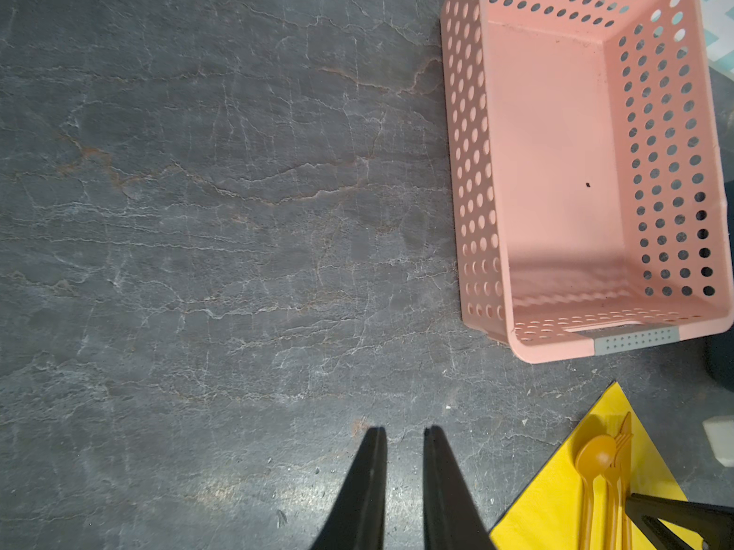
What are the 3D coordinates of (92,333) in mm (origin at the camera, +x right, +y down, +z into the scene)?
(-176, 35, 228)

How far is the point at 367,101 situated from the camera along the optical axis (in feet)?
0.867

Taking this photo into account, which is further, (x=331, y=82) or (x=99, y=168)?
(x=331, y=82)

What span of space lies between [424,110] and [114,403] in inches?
12.09

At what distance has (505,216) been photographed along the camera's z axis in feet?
0.906

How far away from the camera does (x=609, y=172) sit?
0.298 metres

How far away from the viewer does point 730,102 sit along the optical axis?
34.0cm

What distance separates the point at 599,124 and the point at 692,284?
0.171m

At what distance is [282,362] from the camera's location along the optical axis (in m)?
0.244

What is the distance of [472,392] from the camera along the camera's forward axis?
10.45 inches

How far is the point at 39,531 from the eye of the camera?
0.717ft

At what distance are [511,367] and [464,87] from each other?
0.225m

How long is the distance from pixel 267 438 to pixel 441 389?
0.451 feet

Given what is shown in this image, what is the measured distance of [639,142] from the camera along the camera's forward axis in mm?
275

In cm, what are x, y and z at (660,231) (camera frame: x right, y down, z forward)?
(27.5, -3.8, 26.1)

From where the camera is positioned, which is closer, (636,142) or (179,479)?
(179,479)

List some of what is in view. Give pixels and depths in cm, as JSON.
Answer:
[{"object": "pink perforated plastic basket", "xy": [476, 191], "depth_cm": 22.0}]
